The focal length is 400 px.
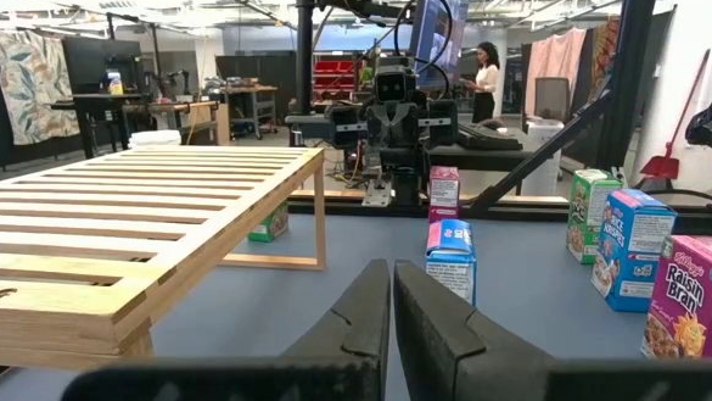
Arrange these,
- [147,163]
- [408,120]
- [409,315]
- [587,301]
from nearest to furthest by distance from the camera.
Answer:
[409,315]
[147,163]
[587,301]
[408,120]

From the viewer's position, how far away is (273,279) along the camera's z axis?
0.523m

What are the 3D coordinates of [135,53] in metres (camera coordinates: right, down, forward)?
(-2.308, -1.541, 4.112)

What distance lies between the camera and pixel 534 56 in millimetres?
4974

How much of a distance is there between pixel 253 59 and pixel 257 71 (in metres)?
0.163

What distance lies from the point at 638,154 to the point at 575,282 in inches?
166.02

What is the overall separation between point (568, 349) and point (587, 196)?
245 millimetres

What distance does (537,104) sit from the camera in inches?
192.05

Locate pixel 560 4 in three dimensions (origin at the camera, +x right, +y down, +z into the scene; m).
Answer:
(2.377, -2.279, 4.588)

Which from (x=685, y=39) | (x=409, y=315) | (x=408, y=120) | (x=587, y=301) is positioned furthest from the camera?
(x=685, y=39)

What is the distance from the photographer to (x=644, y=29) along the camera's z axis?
0.636m

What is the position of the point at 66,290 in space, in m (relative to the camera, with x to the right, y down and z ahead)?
(-0.121, 0.038, 0.162)

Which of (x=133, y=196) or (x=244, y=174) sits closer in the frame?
(x=133, y=196)

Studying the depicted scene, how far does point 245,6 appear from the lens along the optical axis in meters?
5.112

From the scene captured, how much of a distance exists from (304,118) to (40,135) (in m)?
5.087

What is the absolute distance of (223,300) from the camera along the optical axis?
476 mm

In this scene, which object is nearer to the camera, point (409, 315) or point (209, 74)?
point (409, 315)

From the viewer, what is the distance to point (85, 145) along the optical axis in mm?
3901

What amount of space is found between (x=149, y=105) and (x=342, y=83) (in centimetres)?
279.0

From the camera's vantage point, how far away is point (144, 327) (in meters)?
0.163

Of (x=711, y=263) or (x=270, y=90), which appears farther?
(x=270, y=90)

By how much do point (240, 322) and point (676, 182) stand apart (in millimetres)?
4426

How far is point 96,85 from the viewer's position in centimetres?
379.1
